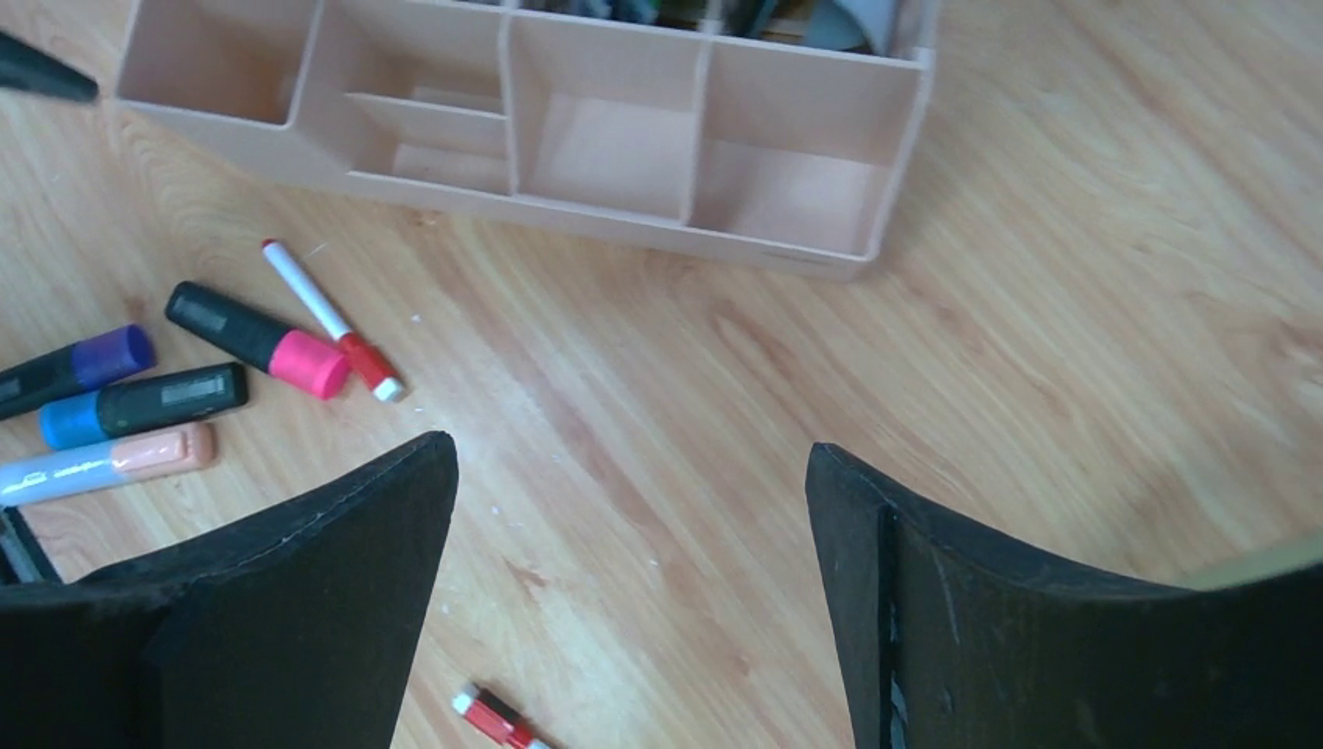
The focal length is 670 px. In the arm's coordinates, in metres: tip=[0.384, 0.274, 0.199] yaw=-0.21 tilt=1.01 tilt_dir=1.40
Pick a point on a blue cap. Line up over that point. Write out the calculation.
Blue cap: at (70, 428)
Spot straight below the gripper: (671, 457)
Offset right in the picture ≈ -0.312 m
Offset up in the picture ≈ 0.015 m
Picture right, in the arm's axes = (cos(yaw), sin(yaw)) = (cos(-0.21), sin(-0.21)) = (0.978, -0.208)
Picture up, in the arm's axes = (-sin(yaw), cos(yaw)) = (0.208, 0.978)
Move = offset right × picture right + offset up × picture up = -0.312 × (0.978, -0.208) + 0.015 × (0.208, 0.978) = (-0.302, 0.080) m
Target = tip + move = (0.384, 0.274) + (-0.302, 0.080) = (0.082, 0.354) m
Length of the move = √((-0.302)² + 0.080²) = 0.312 m
Lined up before moving (within 0.02 m)? 0.312 ≥ 0.02, so no
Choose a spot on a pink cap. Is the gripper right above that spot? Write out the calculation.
Pink cap: at (309, 362)
Spot straight below the gripper: (671, 457)
Offset right in the picture ≈ -0.181 m
Offset up in the picture ≈ 0.047 m
Picture right, in the arm's axes = (cos(yaw), sin(yaw)) = (cos(-0.21), sin(-0.21)) = (0.978, -0.208)
Picture up, in the arm's axes = (-sin(yaw), cos(yaw)) = (0.208, 0.978)
Move = offset right × picture right + offset up × picture up = -0.181 × (0.978, -0.208) + 0.047 × (0.208, 0.978) = (-0.167, 0.084) m
Target = tip + move = (0.384, 0.274) + (-0.167, 0.084) = (0.217, 0.358) m
Length of the move = √((-0.167)² + 0.084²) = 0.187 m
Lined up (within 0.02 m)? 0.187 ≥ 0.02, so no
